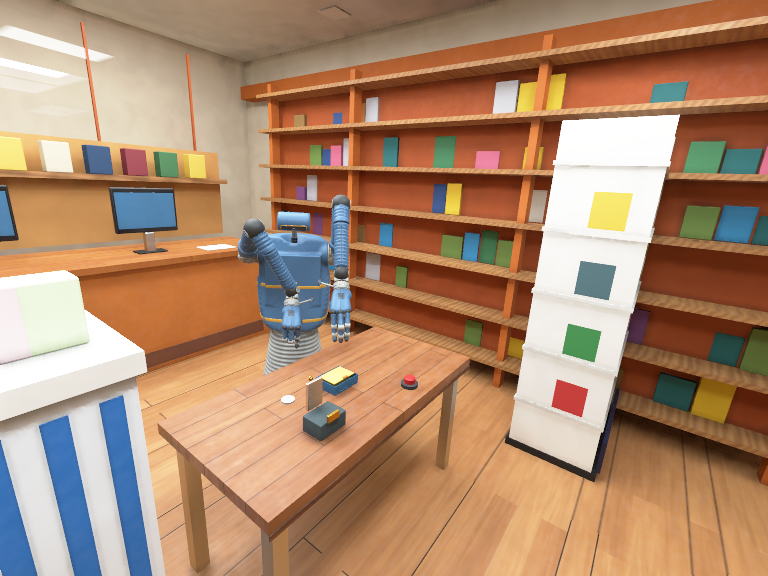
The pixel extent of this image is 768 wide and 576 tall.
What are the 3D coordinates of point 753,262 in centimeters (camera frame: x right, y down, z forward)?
(228.7, -15.8, 227.1)

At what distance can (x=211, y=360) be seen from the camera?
3.49 metres

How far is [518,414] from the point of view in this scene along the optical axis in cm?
248.0

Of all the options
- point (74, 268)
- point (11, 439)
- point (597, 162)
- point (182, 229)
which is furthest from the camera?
point (182, 229)

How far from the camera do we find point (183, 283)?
3310 mm

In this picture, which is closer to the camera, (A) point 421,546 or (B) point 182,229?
(A) point 421,546

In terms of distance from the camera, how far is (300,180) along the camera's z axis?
177.92 inches

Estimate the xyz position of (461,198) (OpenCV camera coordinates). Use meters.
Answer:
(0.700, -0.809, 3.315)

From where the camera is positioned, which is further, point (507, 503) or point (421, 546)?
point (507, 503)

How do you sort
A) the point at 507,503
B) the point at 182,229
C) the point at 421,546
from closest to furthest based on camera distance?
the point at 421,546, the point at 507,503, the point at 182,229

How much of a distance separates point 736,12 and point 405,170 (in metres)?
2.37

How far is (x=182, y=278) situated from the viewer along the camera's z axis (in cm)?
329.4

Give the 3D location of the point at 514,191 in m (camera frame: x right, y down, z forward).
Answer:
(1.080, -0.799, 3.037)

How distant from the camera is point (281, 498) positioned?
1132 millimetres

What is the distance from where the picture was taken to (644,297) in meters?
2.47

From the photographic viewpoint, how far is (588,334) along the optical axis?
212.7 centimetres

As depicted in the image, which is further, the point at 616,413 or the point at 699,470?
the point at 616,413

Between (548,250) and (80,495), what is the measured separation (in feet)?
7.40

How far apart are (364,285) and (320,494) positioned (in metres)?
2.77

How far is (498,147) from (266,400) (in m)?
2.64

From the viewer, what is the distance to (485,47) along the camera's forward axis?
3.25m

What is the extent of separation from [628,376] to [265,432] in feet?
8.86

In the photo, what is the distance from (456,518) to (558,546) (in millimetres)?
505
